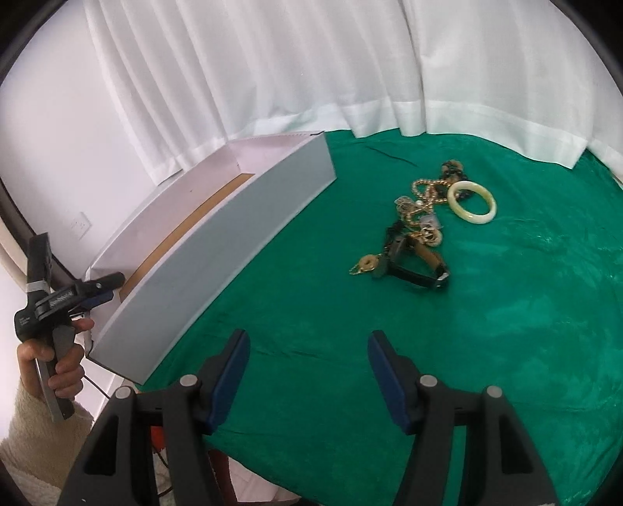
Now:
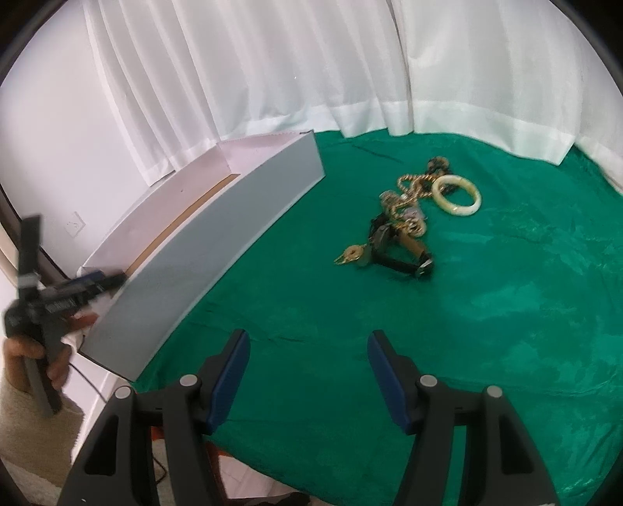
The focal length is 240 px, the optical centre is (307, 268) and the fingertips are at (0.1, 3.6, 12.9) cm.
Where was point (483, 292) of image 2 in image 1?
[497, 306]
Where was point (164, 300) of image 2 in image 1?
[173, 306]
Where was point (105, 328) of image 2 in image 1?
[114, 333]
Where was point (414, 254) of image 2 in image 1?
[430, 266]
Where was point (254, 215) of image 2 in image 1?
[265, 219]
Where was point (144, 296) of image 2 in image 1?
[152, 302]
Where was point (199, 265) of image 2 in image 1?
[208, 271]
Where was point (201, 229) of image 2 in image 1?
[210, 235]
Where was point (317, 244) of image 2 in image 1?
[331, 253]
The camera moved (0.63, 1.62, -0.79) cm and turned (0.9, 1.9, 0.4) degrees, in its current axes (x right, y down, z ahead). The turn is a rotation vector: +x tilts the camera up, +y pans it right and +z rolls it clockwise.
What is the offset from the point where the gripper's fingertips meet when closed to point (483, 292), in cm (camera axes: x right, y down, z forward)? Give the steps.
In image 1: (497, 306)
Lens distortion: too large to triangulate
Estimated depth ~ 20.3 cm
Right of the camera ~ 18.6 cm
Down from the camera ~ 2.5 cm
Offset = (right, down, depth) - fingertips = (18.6, 2.5, 20.3) - (0.1, 3.6, 12.9) = (18.5, -1.1, 7.4) cm
Between the fingers? no
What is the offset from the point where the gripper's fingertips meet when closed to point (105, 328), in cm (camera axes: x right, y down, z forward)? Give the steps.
In image 1: (114, 333)
Lens distortion: too large to triangulate
Estimated depth ~ 21.0 cm
Right of the camera ~ -24.9 cm
Down from the camera ~ 7.4 cm
Offset = (right, down, depth) - fingertips = (-24.9, 7.4, 21.0) - (0.1, 3.6, 12.9) = (-25.0, 3.8, 8.1) cm
Between the fingers? no
